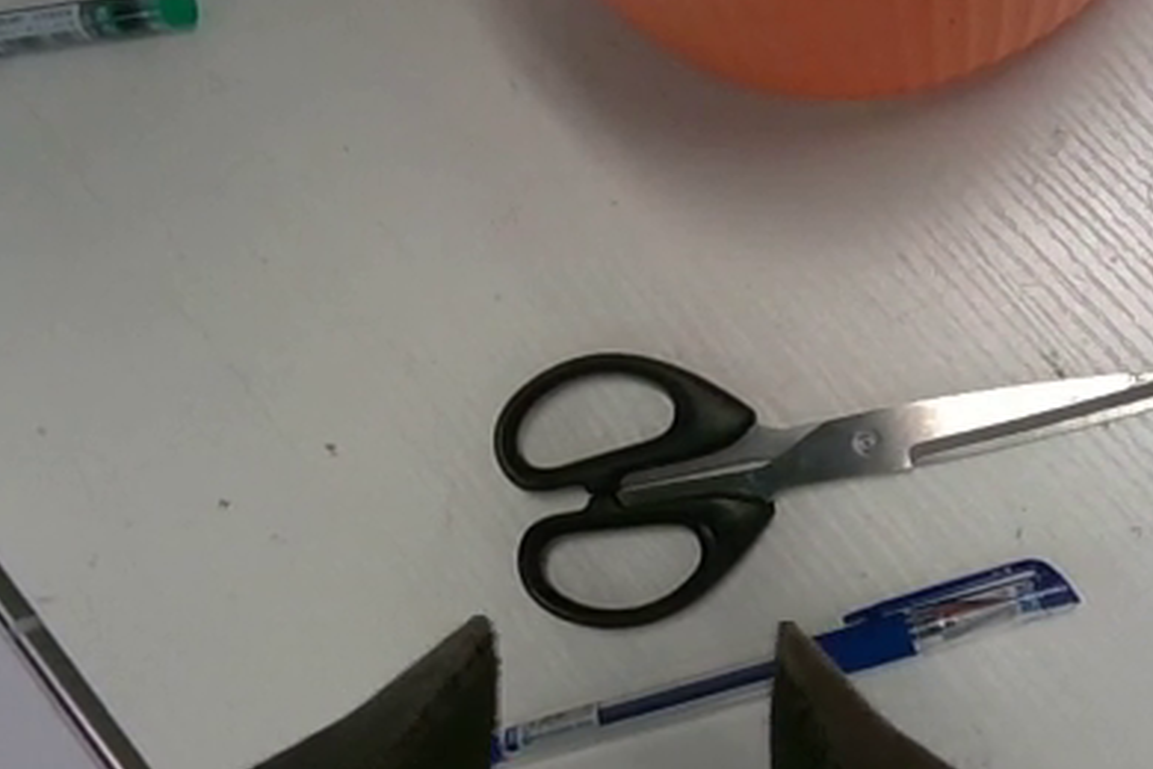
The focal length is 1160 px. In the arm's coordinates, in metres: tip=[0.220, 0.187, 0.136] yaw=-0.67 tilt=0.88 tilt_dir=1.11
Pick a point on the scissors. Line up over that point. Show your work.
Scissors: at (711, 480)
Going straight down, the gripper lands at: (781, 574)
Gap right in the picture ≈ -0.015 m
Gap up in the picture ≈ 0.021 m
Picture right, in the arm's axes = (cos(yaw), sin(yaw)) = (cos(-0.67), sin(-0.67)) = (0.784, -0.621)
Picture up, in the arm's axes = (-sin(yaw), cos(yaw)) = (0.621, 0.784)
Move = gap right * picture right + gap up * picture up = -0.015 * (0.784, -0.621) + 0.021 * (0.621, 0.784) = (0.001, 0.026) m
Goal = tip + move = (0.220, 0.187) + (0.001, 0.026) = (0.221, 0.213) m
Distance to move = sqrt(0.001^2 + 0.026^2) = 0.026 m
Lined up already (within 0.02 m)? 0.026 >= 0.02, so no
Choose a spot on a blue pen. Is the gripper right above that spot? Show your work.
Blue pen: at (900, 628)
Going straight down, the gripper lands at: (781, 574)
Gap right in the picture ≈ 0.028 m
Gap up in the picture ≈ -0.011 m
Picture right, in the arm's axes = (cos(yaw), sin(yaw)) = (cos(-0.67), sin(-0.67)) = (0.784, -0.621)
Picture up, in the arm's axes = (-sin(yaw), cos(yaw)) = (0.621, 0.784)
Move = gap right * picture right + gap up * picture up = 0.028 * (0.784, -0.621) + (-0.011) * (0.621, 0.784) = (0.015, -0.026) m
Goal = tip + move = (0.220, 0.187) + (0.015, -0.026) = (0.235, 0.161) m
Distance to move = sqrt(0.015^2 + (-0.026)^2) = 0.030 m
Lined up (within 0.02 m)? 0.030 >= 0.02, so no
